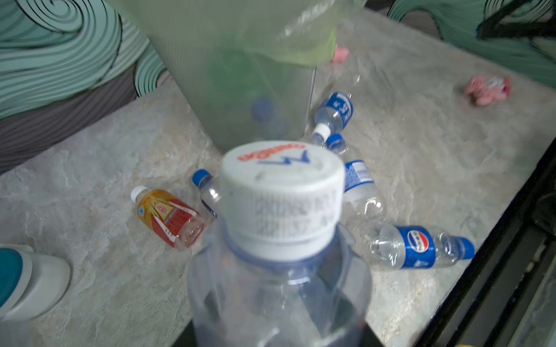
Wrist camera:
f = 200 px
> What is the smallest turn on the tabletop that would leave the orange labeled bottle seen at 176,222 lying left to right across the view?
31°
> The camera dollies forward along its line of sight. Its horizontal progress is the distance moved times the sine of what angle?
29°
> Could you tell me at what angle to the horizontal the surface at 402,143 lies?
0°
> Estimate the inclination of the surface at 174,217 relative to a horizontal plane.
3°
